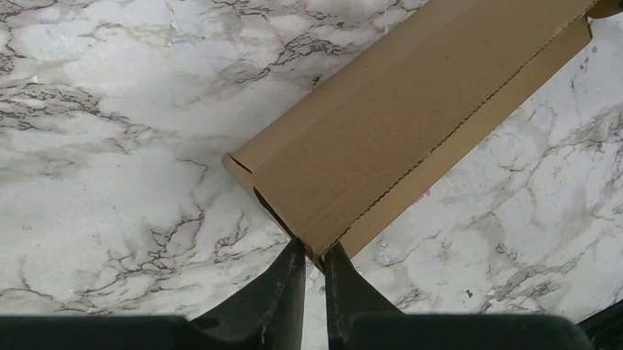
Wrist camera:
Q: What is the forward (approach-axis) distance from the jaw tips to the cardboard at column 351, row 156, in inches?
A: ~0.7 in.
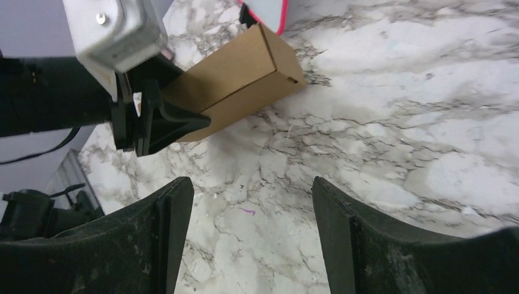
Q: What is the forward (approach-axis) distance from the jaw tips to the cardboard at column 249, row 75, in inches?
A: ~5.2 in.
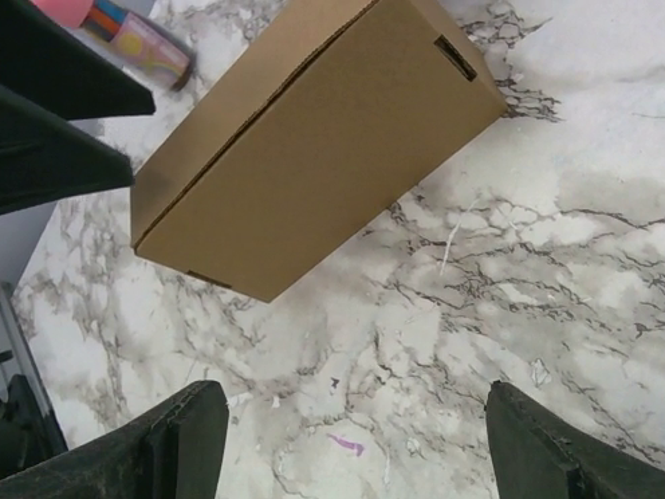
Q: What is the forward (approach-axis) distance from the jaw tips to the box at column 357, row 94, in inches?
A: ~6.2 in.
